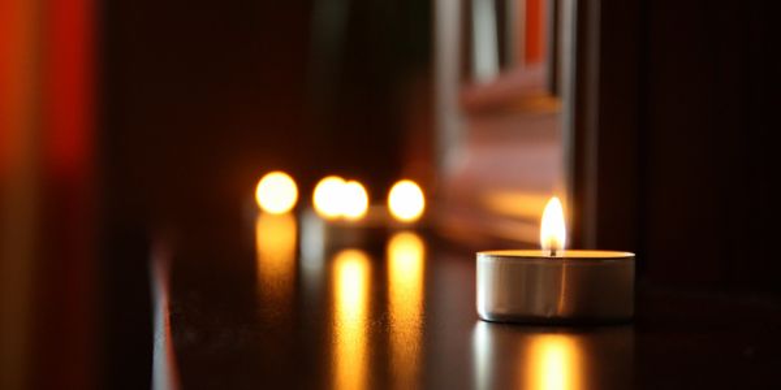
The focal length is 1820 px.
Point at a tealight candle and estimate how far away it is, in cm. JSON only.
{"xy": [555, 281], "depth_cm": 43.1}
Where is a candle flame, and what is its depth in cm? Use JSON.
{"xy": [553, 228], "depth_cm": 45.6}
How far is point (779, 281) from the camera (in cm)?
55.3
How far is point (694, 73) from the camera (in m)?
0.565
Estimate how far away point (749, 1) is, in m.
0.553
